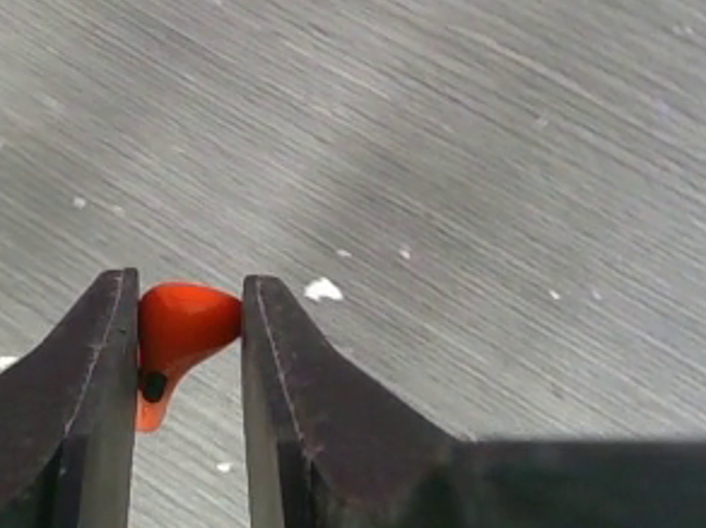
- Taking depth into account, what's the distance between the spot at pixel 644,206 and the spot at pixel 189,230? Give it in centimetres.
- 13.5 cm
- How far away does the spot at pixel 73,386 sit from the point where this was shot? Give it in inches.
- 3.7 in
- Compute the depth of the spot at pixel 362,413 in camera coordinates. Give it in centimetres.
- 9.2 cm
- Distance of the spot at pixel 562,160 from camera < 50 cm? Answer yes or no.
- yes
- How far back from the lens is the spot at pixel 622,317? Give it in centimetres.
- 29.1 cm
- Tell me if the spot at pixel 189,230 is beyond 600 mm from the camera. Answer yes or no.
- no
